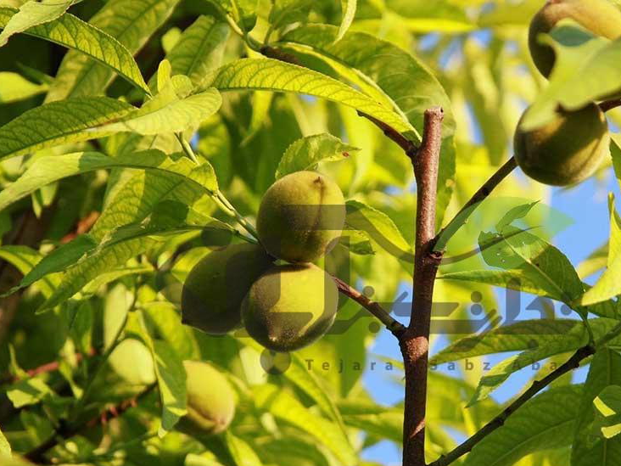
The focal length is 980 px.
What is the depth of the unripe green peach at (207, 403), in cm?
216.4
